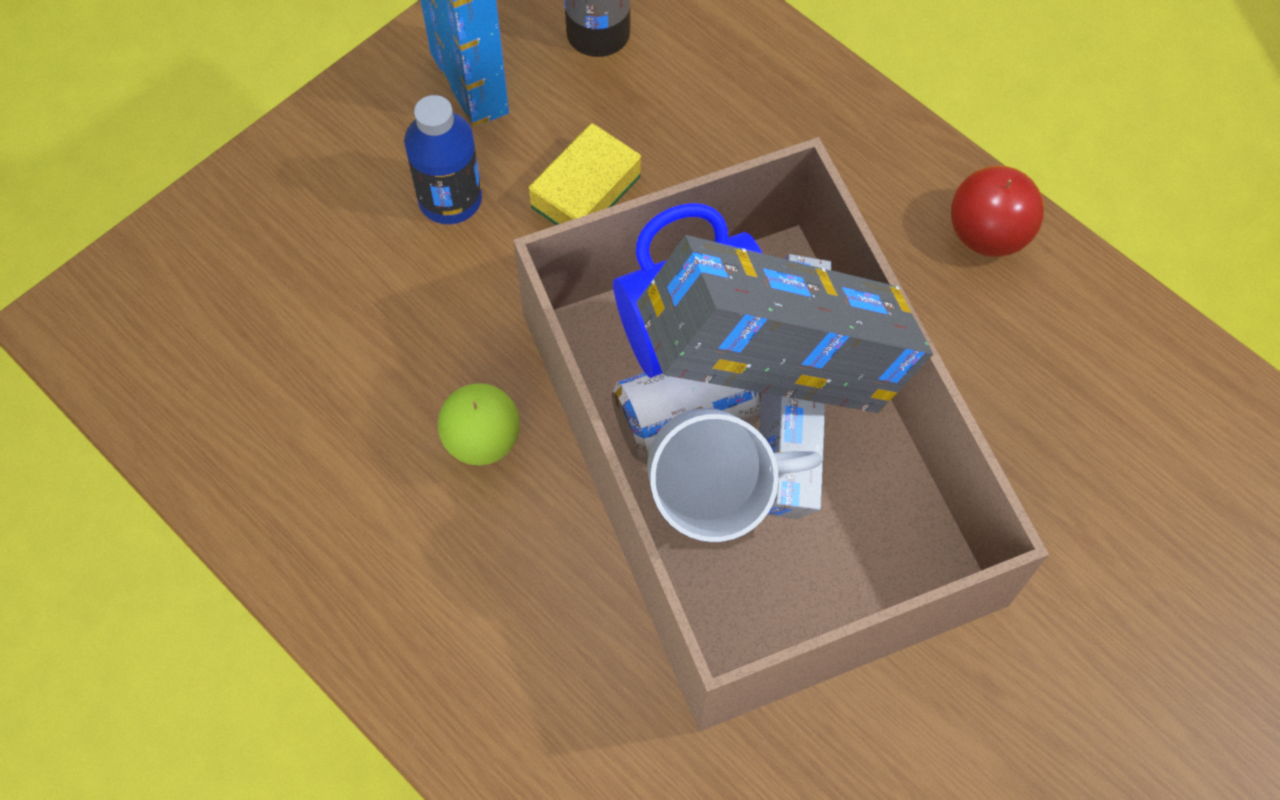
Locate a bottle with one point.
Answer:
[443,162]

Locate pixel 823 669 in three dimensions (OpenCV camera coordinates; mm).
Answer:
(134, 196, 1067)

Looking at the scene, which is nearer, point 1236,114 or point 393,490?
point 393,490

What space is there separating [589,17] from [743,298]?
0.44 m

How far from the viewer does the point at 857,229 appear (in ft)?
3.75

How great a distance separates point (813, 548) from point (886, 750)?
0.536 ft

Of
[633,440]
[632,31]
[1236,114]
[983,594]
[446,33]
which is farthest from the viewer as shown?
[1236,114]

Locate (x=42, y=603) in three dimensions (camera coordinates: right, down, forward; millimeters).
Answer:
(-756, 257, 1855)

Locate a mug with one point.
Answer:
(717, 474)

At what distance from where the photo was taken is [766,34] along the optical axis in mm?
1370

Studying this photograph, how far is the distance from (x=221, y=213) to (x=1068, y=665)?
79.8 centimetres

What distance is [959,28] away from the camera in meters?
2.26

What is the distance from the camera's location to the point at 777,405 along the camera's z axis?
1.10 m

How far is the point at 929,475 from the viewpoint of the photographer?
1176 millimetres

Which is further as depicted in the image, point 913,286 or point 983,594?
point 913,286

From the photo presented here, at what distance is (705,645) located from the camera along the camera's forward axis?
1115mm

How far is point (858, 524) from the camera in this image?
115.8cm

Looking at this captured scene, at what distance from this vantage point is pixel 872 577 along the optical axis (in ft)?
3.74

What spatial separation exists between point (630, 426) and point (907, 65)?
4.236ft
